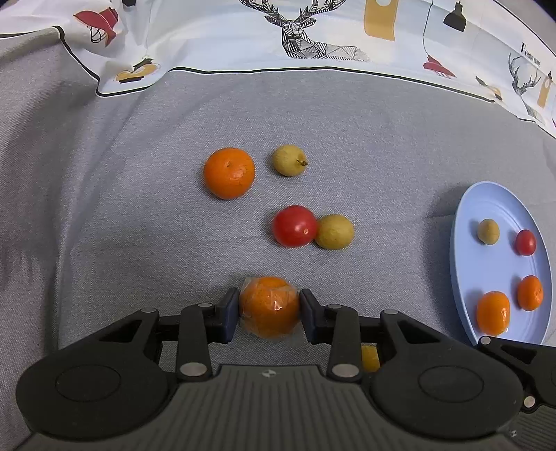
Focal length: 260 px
is the point at (382, 211) closer than 10 cm to the camera
Answer: nope
Find the difference in distance from the camera, the point at (200, 56) versus the point at (114, 138). Measure in centimetres.
Answer: Approximately 4.8 cm.
In the actual world, the point at (200, 56) is how far from the point at (216, 129)? Measure in centimetres.
Answer: Around 13.3 cm, point to point.
Relative to the camera, is the point at (278, 89) nearer than the point at (353, 193)?
Answer: nope
What's the camera depth reading for the point at (87, 164)? Measure in centimetres.
Answer: It's 20.9 cm away.
10 cm — is the point at (216, 129) closer than that to the camera?
Answer: nope
Please give distance of the point at (278, 89) from the point at (382, 211). Measure in centimetres.
Answer: 17.0 cm or so.
How much distance lies between the point at (353, 193) and the point at (114, 138), point to point? Measure in centimetres.
Answer: ~23.4 cm
